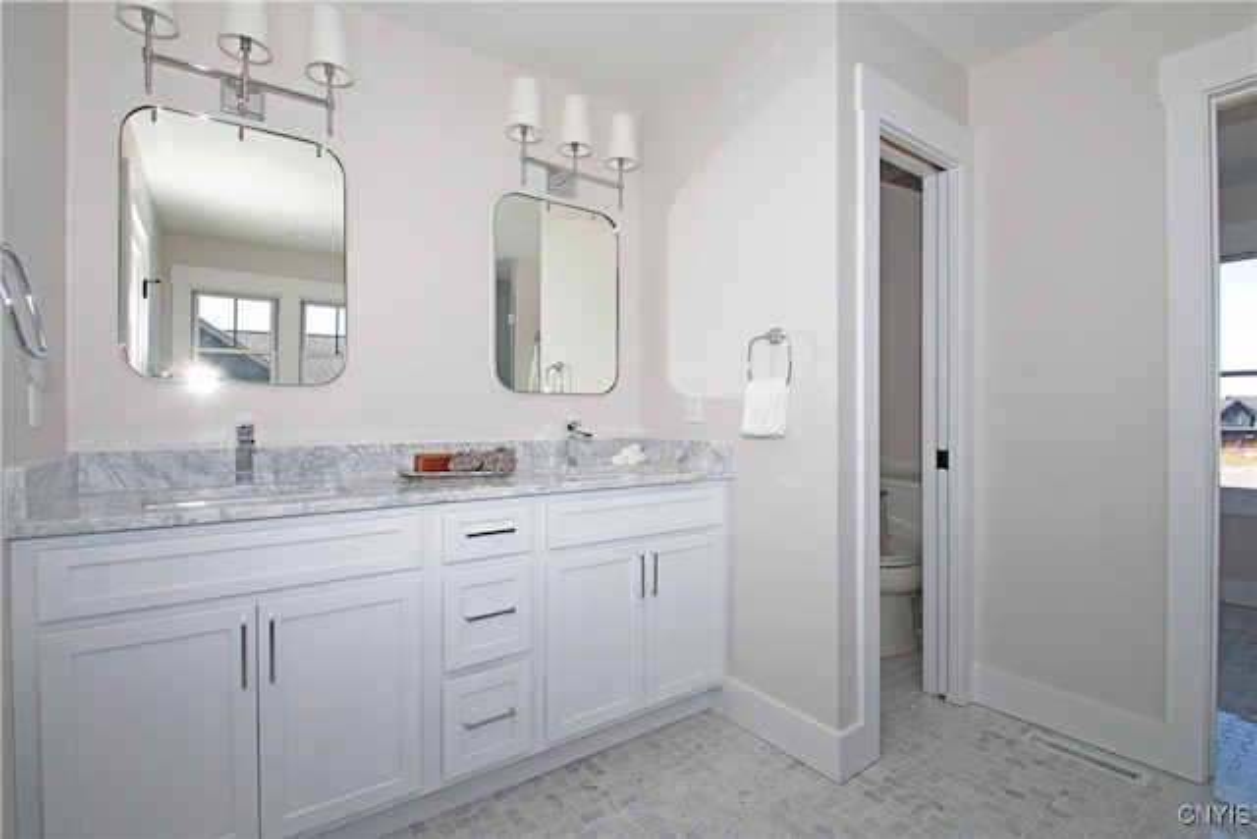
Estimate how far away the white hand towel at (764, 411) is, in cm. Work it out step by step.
Opposite edges: (764, 378), (764, 438)
True size: about 19.8 cm
Size in the image = 438 - 378 = 60 px
Focal length: about 590 px
Distance from the camera = focal length * true size / size in the image = 590 * 19.8 / 60 = 194.7 cm
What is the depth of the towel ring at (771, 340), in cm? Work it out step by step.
Opposite edges: (787, 334), (787, 385)
True size: about 17.2 cm
Size in the image = 385 - 334 = 51 px
Distance from the camera = focal length * true size / size in the image = 590 * 17.2 / 51 = 199.0 cm
